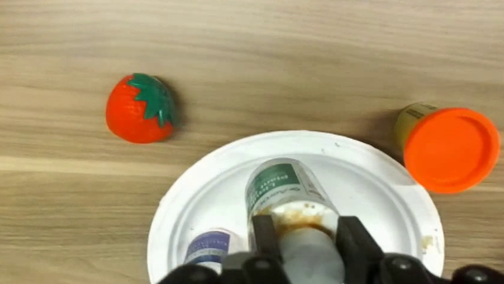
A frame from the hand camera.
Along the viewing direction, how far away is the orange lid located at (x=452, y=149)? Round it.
26 centimeters
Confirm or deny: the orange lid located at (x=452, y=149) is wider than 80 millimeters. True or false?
false
